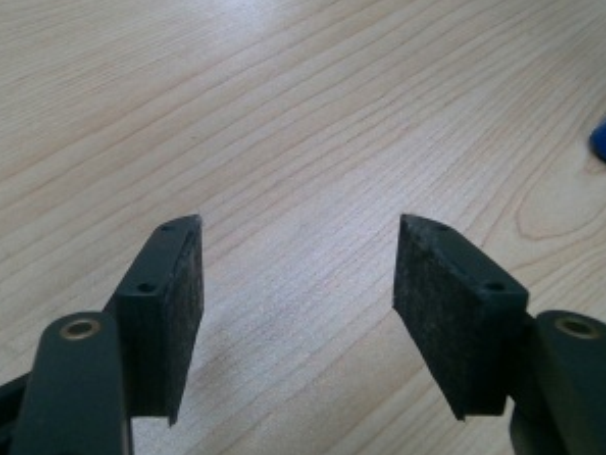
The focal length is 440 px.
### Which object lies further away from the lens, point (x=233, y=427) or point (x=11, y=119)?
point (x=11, y=119)

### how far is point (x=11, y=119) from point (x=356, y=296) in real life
about 14.9 cm

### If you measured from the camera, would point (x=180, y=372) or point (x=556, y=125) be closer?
point (x=180, y=372)

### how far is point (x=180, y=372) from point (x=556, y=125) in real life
about 17.9 cm

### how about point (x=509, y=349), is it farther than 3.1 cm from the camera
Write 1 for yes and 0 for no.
1

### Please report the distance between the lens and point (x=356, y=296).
about 14.7 cm

